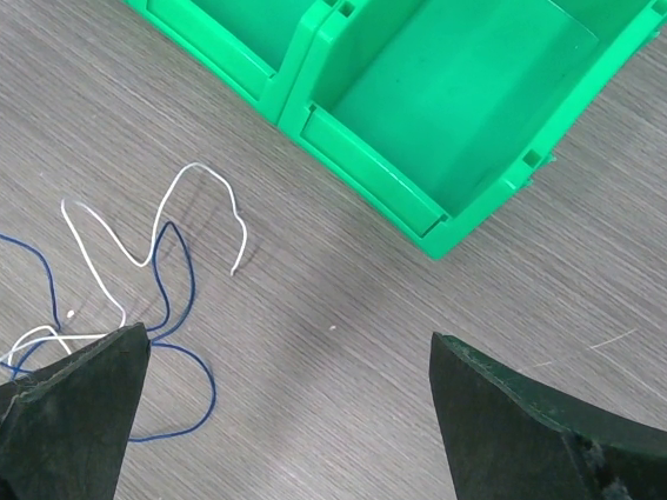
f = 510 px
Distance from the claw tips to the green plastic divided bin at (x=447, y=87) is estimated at 236 mm.
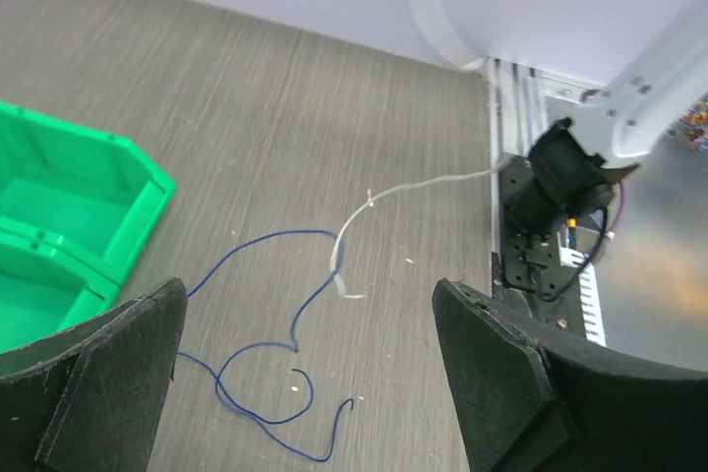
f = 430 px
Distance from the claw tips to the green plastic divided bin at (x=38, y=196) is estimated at 420 mm.
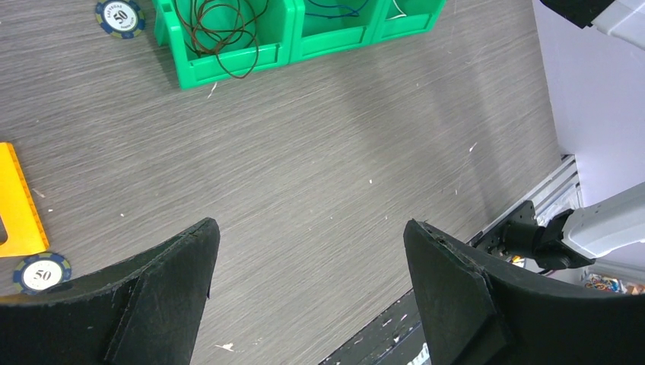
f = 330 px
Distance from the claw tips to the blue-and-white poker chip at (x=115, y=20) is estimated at 307 mm.
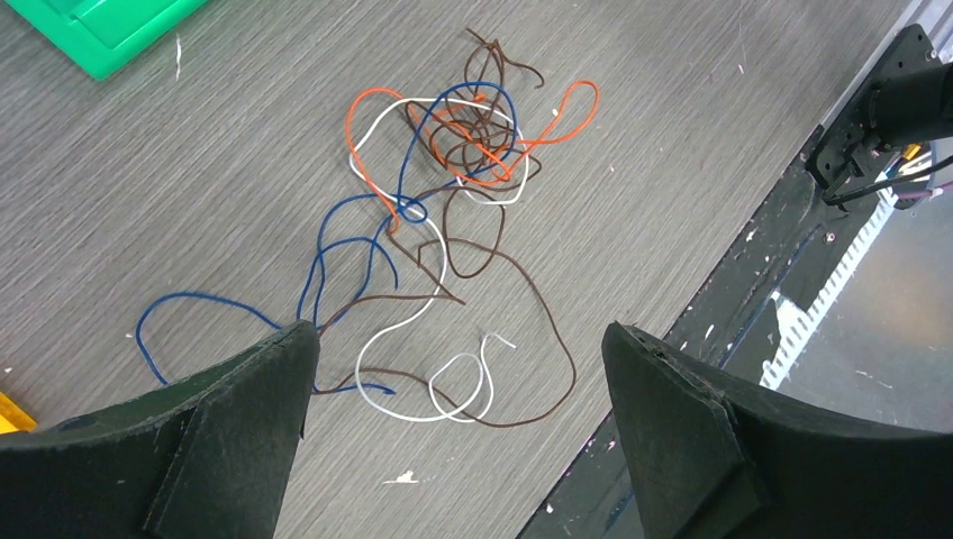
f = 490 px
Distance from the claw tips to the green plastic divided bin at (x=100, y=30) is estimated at 234 mm.
